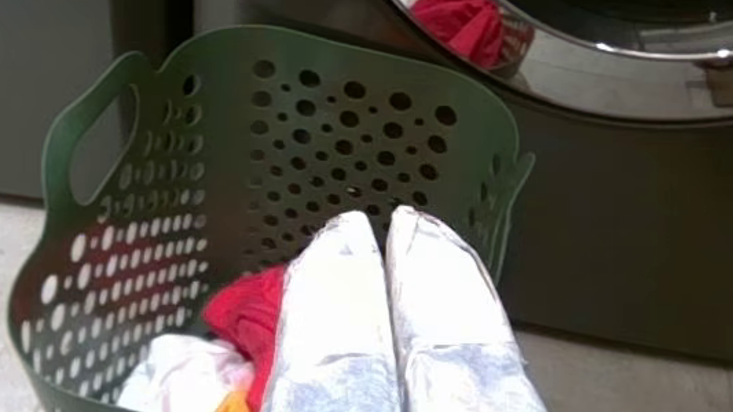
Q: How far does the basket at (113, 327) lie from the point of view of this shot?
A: Around 68.1 cm.
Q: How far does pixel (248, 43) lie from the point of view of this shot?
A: Around 74.1 cm.
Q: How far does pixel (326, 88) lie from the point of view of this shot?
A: Around 75.8 cm.
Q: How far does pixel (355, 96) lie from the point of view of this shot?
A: Around 75.6 cm.
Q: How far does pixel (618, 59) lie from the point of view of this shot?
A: Around 69.0 cm.
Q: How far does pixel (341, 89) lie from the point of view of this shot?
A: Around 75.5 cm.
